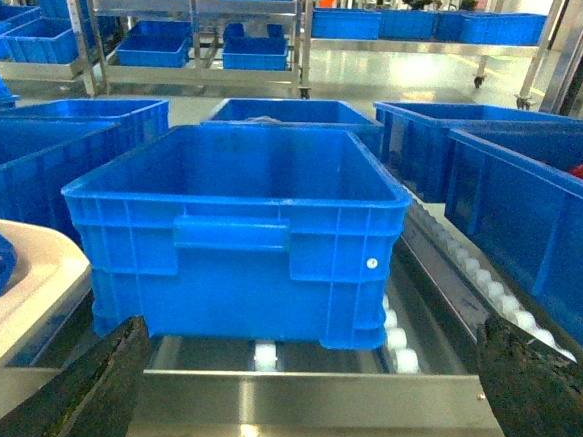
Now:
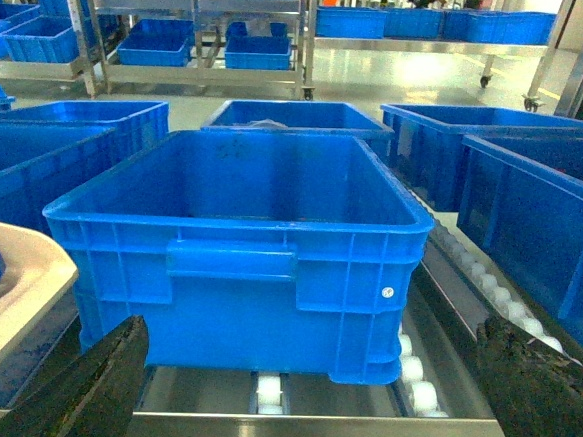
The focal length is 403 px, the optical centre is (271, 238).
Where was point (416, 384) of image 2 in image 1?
[400, 351]
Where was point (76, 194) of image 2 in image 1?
[90, 177]
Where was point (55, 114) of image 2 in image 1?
[59, 111]
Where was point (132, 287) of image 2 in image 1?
[142, 260]
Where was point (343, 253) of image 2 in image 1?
[331, 226]
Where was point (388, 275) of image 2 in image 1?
[372, 247]
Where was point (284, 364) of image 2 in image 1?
[279, 331]
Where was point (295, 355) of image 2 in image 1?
[289, 323]
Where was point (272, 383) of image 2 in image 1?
[268, 350]
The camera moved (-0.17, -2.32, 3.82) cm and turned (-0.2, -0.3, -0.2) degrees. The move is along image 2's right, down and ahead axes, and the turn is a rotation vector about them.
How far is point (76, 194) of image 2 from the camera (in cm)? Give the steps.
Same point in image 1: (90, 177)
Lens distortion: small
With the camera's turn undone = (90, 177) rotated by (0.2, 0.3, 0.2) degrees = (93, 175)
Shift in y = 175 - 194 = -19 px
Pixels from centre = 175 - 238 = -63 px
Depth = (focal length * move down - pixels from centre * move ahead) / shift = (403 * (-2.32) - (-63) * 3.82) / (-19) = (-934.96 - (-240.66)) / (-19) = -694.3 / (-19) = 36.5 cm
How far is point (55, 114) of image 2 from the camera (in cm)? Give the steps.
Same point in image 1: (59, 111)
Lens distortion: small
With the camera's turn undone = (59, 111) rotated by (0.2, 0.3, 0.2) degrees = (62, 109)
Shift in x = 62 - 55 = 7 px, too small to triangulate
Depth ≈ 105.5 cm
